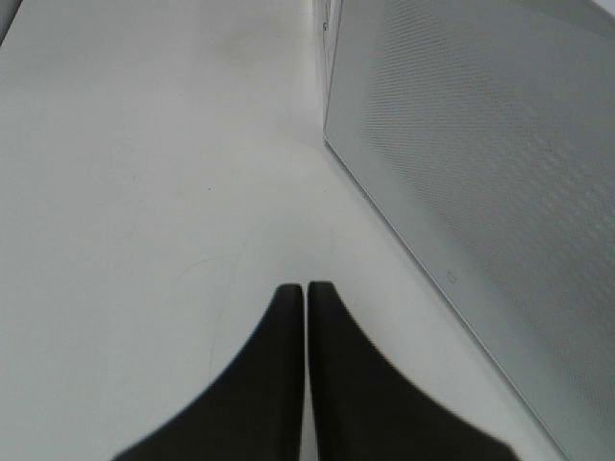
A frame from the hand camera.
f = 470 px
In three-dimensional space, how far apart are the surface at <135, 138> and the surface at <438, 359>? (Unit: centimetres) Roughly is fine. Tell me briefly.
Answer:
About 33 cm.
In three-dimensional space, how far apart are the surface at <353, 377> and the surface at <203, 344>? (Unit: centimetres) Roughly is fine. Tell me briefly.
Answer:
About 30 cm.
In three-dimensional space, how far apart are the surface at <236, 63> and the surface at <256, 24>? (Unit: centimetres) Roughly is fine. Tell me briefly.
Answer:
About 7 cm.
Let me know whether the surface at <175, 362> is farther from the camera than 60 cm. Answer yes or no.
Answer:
no
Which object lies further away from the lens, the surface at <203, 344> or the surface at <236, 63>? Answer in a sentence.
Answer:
It's the surface at <236, 63>.
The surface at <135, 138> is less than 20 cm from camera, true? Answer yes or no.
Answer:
no
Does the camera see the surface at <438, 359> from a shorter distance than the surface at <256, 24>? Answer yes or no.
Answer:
yes
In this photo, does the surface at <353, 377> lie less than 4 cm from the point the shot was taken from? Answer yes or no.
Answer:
no
